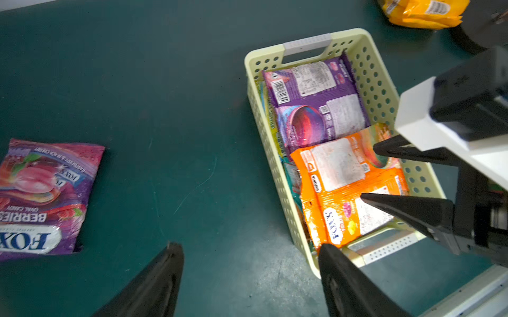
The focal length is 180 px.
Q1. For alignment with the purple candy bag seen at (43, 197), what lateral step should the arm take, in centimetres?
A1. 28.4 centimetres left.

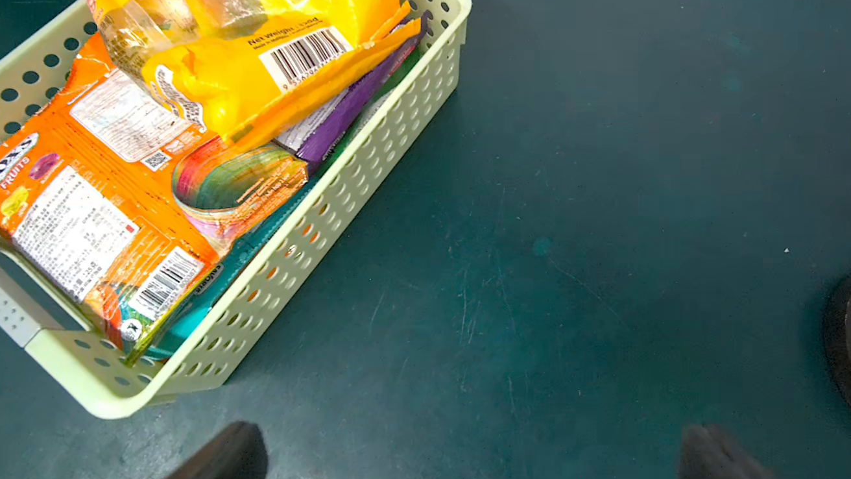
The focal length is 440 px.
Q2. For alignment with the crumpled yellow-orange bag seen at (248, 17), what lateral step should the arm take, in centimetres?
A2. 12.8 centimetres left.

